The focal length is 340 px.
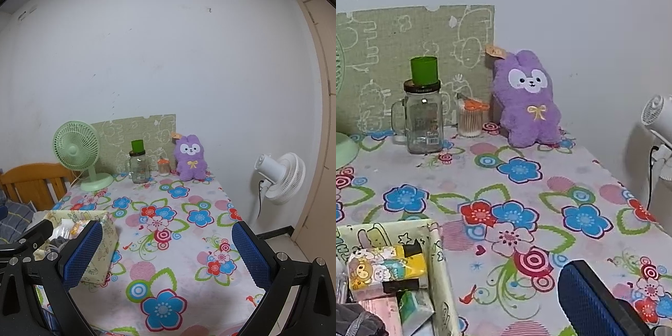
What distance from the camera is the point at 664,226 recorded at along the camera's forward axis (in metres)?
1.308

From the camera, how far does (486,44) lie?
2.444ft

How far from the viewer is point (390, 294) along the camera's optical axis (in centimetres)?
29.6

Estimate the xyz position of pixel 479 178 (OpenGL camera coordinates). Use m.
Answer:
(-0.044, -0.019, -0.599)

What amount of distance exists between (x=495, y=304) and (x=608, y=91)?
72.1 centimetres

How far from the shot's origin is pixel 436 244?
306mm

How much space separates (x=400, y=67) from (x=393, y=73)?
0.84 inches

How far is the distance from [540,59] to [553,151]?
0.243m

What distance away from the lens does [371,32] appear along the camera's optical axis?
64.8cm

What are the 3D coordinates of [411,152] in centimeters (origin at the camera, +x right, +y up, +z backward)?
(-18.5, 3.1, -66.3)

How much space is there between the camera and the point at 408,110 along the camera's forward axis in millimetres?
621

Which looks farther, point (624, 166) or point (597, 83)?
point (624, 166)

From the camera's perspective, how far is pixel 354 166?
0.608m

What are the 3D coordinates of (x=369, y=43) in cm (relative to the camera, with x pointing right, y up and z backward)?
(-28.1, 27.3, -65.8)

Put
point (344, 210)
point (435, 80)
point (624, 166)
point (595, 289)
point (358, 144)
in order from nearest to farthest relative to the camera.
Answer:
point (595, 289)
point (344, 210)
point (435, 80)
point (358, 144)
point (624, 166)

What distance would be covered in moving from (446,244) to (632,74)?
746 millimetres

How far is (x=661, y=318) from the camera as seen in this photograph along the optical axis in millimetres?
352

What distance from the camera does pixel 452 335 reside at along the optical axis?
0.221 meters

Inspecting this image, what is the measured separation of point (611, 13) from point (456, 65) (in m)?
0.443

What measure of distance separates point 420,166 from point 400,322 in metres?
0.377

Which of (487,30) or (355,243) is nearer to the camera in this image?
(355,243)

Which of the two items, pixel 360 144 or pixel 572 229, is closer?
pixel 572 229

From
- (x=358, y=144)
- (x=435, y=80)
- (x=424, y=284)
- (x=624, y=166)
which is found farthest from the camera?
(x=624, y=166)
